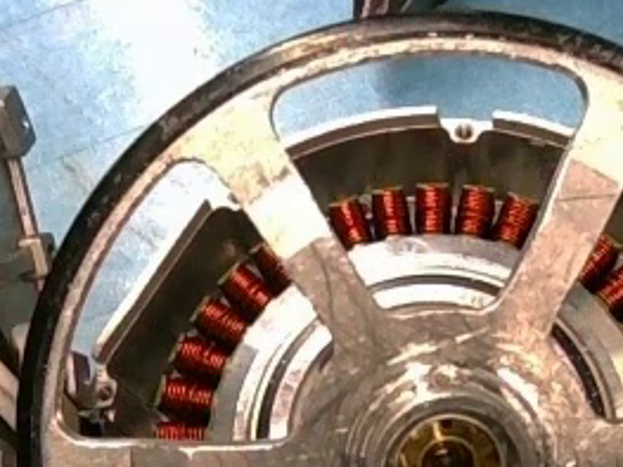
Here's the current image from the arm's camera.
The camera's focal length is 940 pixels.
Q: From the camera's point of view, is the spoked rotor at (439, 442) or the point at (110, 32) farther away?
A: point at (110, 32)
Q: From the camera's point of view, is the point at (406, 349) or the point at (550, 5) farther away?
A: point at (550, 5)
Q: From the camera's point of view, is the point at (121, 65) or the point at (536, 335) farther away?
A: point at (121, 65)
